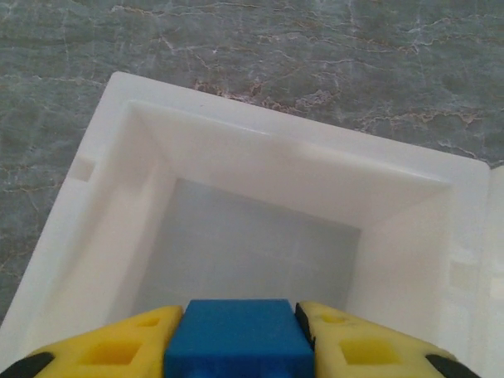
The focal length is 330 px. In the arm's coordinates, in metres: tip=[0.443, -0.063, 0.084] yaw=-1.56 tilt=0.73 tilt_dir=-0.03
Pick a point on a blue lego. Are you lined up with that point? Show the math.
Blue lego: at (239, 331)
Going straight down, the gripper lands at: (238, 320)
Error right in the image ≈ -0.001 m
Error up in the image ≈ -0.001 m
Image right, in the arm's axes = (cos(yaw), sin(yaw)) = (cos(-1.56), sin(-1.56)) = (0.011, -1.000)
Image up, in the arm's axes = (-sin(yaw), cos(yaw)) = (1.000, 0.011)
Move = error right × image right + error up × image up = -0.001 × (0.011, -1.000) + (-0.001) × (1.000, 0.011) = (-0.001, 0.001) m
New position = tip + move = (0.443, -0.063) + (-0.001, 0.001) = (0.442, -0.062) m
Distance to move = √((-0.001)² + 0.001²) = 0.001 m
Lined up (within 0.02 m)? 0.001 < 0.02, so yes
